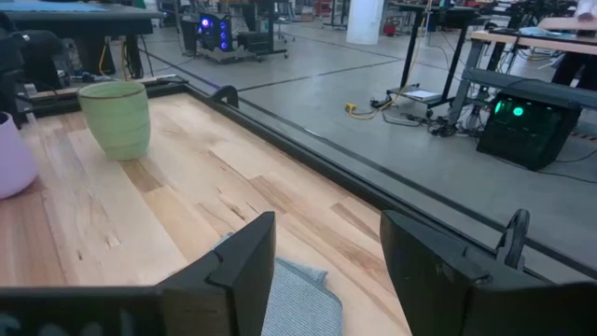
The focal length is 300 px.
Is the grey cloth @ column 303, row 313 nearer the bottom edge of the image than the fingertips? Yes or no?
yes
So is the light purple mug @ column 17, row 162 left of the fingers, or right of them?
left
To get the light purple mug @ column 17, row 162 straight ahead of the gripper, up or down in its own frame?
down
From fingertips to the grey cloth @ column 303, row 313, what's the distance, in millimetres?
roughly 173 millimetres
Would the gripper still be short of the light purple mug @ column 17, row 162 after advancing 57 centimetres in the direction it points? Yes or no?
no
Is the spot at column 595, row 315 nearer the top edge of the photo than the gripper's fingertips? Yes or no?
no
